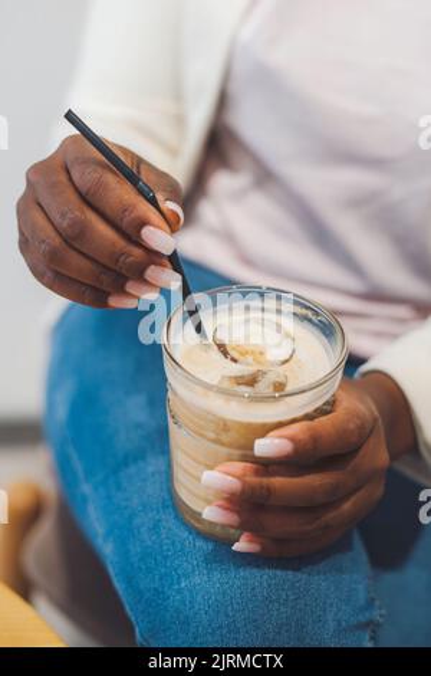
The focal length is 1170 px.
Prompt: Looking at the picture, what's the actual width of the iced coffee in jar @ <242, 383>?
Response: 8.0 centimeters

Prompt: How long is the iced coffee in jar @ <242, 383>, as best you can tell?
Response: 11.3 centimeters

